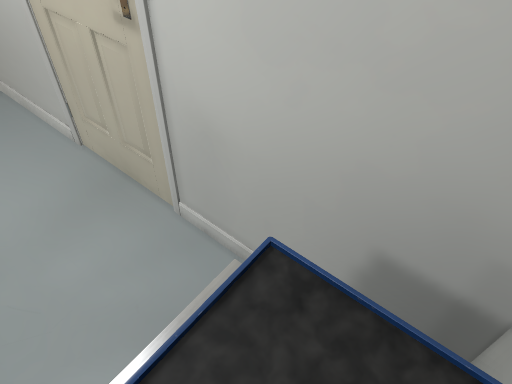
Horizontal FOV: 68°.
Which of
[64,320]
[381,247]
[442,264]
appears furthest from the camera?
[64,320]

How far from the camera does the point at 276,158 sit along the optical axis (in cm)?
121.3

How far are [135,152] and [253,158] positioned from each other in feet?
2.697

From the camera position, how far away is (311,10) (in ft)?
2.799

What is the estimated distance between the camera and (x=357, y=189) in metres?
1.067

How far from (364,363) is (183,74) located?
1.071 meters

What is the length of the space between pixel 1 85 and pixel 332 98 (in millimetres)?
2558

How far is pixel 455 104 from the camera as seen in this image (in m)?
0.769

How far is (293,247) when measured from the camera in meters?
1.439

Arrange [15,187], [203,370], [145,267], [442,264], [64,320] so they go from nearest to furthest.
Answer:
[203,370] < [442,264] < [64,320] < [145,267] < [15,187]

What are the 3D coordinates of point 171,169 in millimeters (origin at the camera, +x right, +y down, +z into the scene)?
(-375, -100, 1683)

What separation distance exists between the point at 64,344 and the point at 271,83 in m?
1.232

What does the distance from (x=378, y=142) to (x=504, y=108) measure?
0.278m

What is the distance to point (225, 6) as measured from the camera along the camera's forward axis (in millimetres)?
1001

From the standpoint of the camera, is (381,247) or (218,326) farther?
(381,247)

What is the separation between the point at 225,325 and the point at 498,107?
64.3cm

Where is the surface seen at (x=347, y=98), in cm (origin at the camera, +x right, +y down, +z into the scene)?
(22.2, -22.7, 92.2)

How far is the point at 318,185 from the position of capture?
3.804 ft

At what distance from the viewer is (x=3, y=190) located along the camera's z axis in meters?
1.987

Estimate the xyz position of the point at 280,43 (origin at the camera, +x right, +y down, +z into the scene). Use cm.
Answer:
(6.2, -37.5, 95.6)

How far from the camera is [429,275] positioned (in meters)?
1.077

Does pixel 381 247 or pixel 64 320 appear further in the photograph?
pixel 64 320

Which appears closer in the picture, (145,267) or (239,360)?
(239,360)
